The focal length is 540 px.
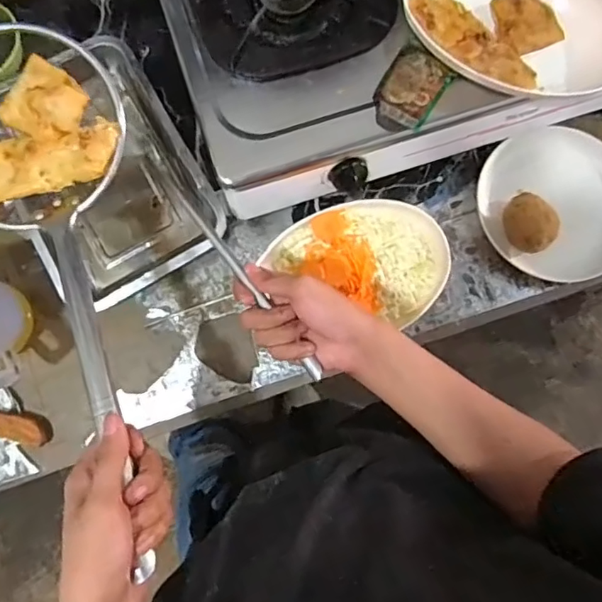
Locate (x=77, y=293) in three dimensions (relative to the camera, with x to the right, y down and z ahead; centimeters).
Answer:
(-18.1, -0.8, 43.0)

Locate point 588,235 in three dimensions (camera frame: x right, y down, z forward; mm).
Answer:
(350, -84, 669)

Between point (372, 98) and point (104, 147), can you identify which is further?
point (372, 98)

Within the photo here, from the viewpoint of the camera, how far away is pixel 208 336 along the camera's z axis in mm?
642

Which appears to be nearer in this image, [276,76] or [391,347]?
[391,347]

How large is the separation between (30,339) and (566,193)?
673 mm

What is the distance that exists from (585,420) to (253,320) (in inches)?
53.86

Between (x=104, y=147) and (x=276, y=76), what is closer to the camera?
(x=104, y=147)

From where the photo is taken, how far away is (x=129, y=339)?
632mm

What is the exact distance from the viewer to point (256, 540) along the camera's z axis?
41.3 cm

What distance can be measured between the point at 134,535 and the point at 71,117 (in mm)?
351

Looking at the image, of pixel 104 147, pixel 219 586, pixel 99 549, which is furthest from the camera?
pixel 104 147

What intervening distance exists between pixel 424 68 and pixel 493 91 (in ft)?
0.246

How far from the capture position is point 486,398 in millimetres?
454

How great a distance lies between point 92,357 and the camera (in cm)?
41.5

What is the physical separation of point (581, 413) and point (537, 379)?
0.490 feet

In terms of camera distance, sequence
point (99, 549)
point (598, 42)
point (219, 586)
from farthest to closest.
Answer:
point (598, 42), point (219, 586), point (99, 549)

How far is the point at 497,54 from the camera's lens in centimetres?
53.9

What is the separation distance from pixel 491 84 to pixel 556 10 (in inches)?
4.69

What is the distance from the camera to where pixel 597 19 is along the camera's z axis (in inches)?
20.97

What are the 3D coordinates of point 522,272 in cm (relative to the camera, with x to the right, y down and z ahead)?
(26.5, -3.9, 65.9)

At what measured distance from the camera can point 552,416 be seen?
1.524 m

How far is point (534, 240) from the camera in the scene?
0.621 m
